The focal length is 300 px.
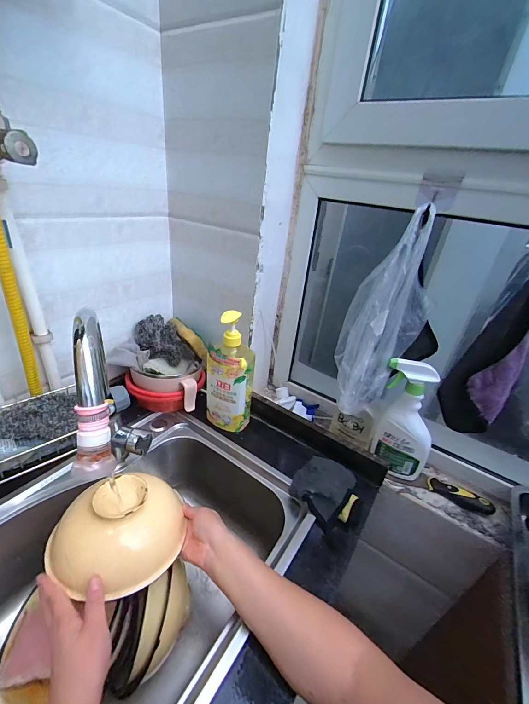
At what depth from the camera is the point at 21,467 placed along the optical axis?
40.8cm

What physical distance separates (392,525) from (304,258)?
23.48 inches

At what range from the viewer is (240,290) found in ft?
2.11

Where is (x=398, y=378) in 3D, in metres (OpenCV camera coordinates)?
(0.242, 0.048, 0.541)

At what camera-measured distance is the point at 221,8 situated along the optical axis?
0.47 metres

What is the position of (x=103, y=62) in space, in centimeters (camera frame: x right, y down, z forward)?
(-25.7, -46.4, 48.1)

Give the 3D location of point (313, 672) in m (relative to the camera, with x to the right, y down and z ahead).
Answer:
(0.051, 0.339, 0.317)

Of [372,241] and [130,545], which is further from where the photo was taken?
[372,241]

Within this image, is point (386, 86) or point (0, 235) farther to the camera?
point (386, 86)

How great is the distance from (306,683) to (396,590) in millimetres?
482

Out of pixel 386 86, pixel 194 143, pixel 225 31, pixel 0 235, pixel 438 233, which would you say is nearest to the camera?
pixel 0 235

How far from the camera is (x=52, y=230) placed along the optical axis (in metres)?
0.50

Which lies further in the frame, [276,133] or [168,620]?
[276,133]

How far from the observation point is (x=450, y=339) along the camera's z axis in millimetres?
1009

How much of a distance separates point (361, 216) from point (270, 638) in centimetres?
112.2

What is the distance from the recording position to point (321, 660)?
0.32 metres

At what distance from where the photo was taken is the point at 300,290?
0.68 meters

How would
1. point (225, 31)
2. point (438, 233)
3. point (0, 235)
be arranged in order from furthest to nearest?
point (438, 233) > point (225, 31) > point (0, 235)

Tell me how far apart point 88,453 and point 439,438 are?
32.59 inches

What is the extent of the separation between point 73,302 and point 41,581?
435 mm

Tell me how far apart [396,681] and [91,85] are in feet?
2.90

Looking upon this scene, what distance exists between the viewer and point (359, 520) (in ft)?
1.66

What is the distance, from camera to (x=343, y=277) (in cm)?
119.9
